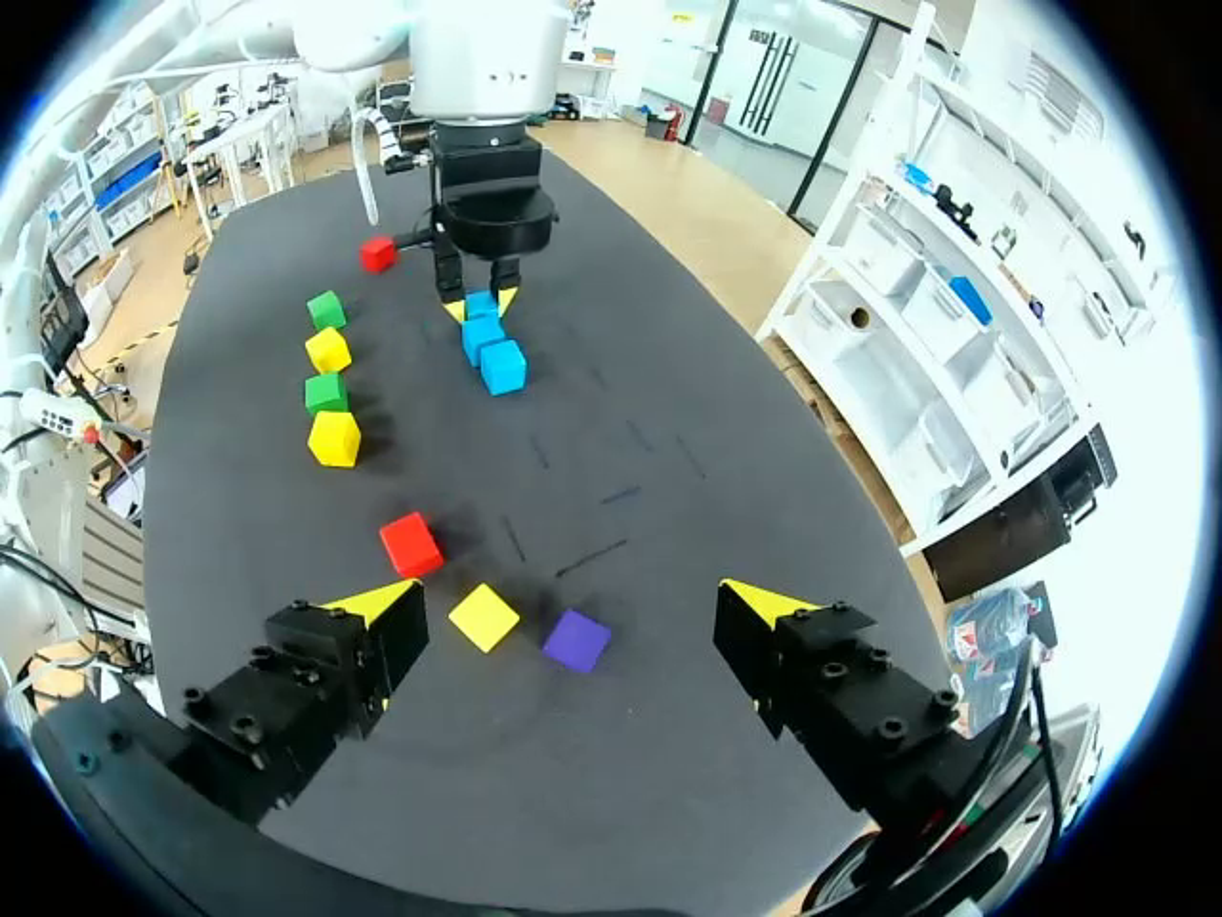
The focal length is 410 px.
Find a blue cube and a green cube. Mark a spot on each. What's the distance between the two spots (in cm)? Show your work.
Blue cube: at (503, 362), depth ≈ 31.3 cm
Green cube: at (325, 390), depth ≈ 26.8 cm
Offset across the image ≈ 14.1 cm
Depth offset = 31.3 - 26.8 = 4.5 cm
Distance = sqrt(offset across the image^2 + depth offset^2) = sqrt(14.1^2 + 4.5^2) = 14.8 cm
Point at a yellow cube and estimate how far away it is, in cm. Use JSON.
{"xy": [482, 616], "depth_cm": 21.2}
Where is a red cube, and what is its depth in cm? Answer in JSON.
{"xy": [409, 543], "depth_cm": 22.5}
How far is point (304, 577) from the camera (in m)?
0.222
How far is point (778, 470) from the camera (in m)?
0.345
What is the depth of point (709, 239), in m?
2.028
